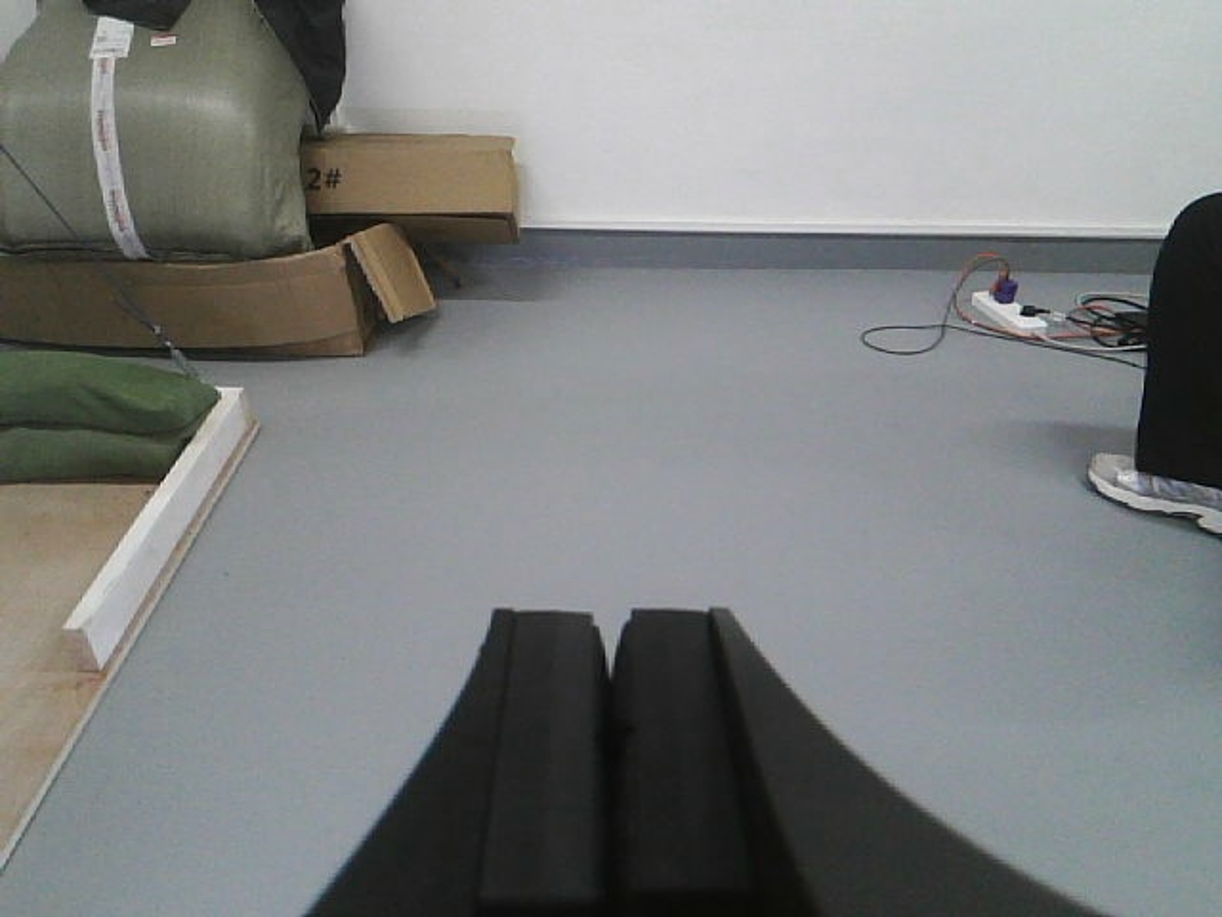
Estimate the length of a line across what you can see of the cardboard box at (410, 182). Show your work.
True size: about 23.9 cm
Edges: (410, 136), (410, 235)
Size in the image = 235 - 136 = 99 px
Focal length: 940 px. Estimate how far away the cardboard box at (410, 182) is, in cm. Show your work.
Distance from the camera = focal length * true size / size in the image = 940 * 23.9 / 99 = 226.9 cm
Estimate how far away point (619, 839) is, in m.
0.094
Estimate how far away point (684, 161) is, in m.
2.473
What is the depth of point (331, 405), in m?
1.957
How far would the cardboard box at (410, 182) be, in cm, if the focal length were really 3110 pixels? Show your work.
Distance from the camera = focal length * true size / size in the image = 3110 * 23.9 / 99 = 750.8 cm
